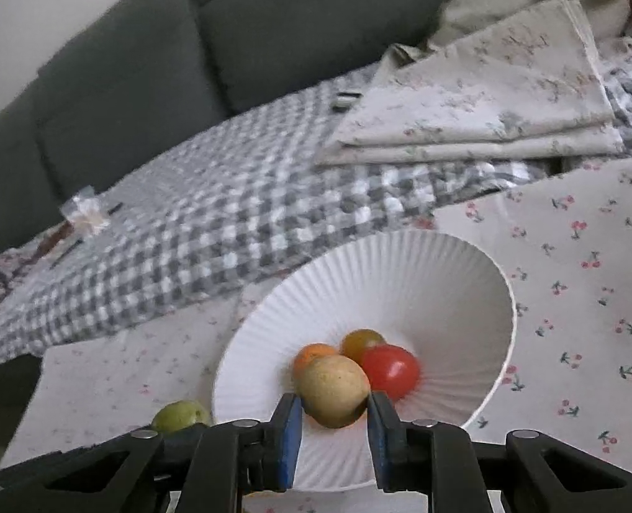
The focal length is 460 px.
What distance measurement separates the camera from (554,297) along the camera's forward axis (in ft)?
0.93

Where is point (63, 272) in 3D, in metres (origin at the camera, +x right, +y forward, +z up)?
(-0.416, 0.681, -0.019)

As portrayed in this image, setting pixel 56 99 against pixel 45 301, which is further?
pixel 56 99

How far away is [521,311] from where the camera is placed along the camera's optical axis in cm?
29.4

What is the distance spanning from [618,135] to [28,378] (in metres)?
0.92

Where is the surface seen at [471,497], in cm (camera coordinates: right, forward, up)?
(2.4, 6.3, -3.8)

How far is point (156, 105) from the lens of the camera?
997mm

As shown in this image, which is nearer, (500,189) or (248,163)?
(500,189)

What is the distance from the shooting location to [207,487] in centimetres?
6.8

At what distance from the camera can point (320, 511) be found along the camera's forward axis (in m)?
0.25

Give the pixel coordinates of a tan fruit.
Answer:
(334, 391)

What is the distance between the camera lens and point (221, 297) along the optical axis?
1.633 feet

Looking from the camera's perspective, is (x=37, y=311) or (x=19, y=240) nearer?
(x=37, y=311)

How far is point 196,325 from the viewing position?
48.2 centimetres

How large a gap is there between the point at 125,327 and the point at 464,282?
0.44 meters

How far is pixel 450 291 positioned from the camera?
12.17 inches

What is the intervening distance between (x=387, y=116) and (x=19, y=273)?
36.95 inches

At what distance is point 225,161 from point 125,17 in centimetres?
62.2
